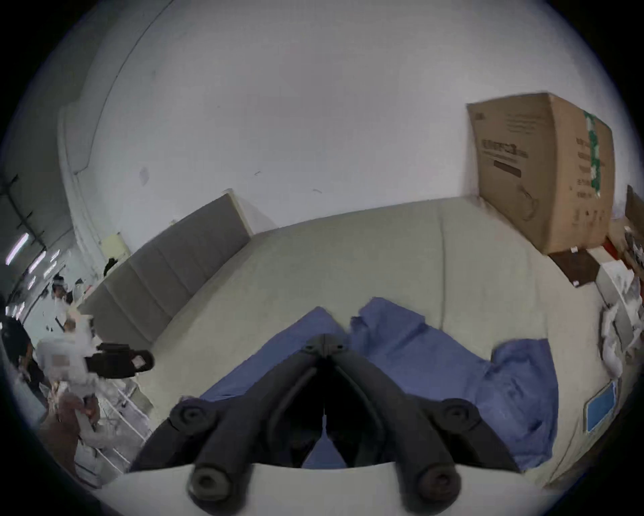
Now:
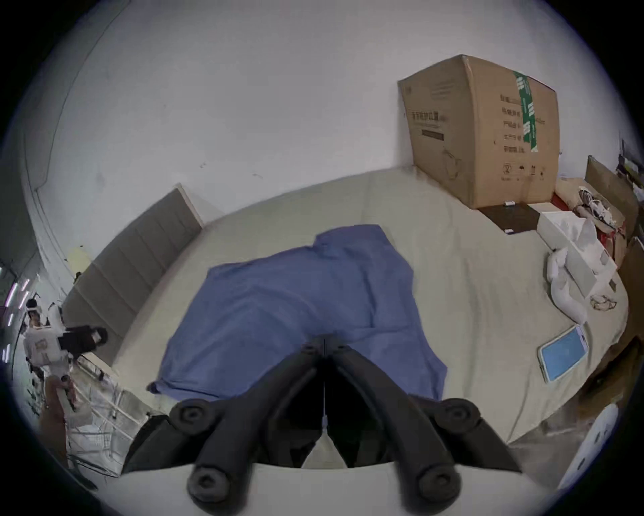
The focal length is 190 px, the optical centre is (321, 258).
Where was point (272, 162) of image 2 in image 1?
[334, 178]
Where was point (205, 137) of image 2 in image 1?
[262, 143]
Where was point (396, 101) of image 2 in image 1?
[465, 126]
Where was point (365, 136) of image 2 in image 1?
[433, 161]
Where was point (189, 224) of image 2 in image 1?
[237, 233]
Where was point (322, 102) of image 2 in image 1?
[392, 119]
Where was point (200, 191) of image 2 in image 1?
[252, 199]
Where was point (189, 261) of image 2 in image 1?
[236, 274]
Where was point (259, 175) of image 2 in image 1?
[319, 190]
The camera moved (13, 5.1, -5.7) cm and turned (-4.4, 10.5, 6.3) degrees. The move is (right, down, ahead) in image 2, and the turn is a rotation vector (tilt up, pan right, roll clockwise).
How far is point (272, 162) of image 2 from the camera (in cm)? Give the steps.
Match in image 1: (334, 178)
Lens distortion: too large to triangulate
Depth by eye ~ 100.1 cm
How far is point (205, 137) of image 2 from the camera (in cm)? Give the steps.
Match in image 1: (262, 143)
Lens distortion: too large to triangulate
Depth by eye ~ 87.3 cm
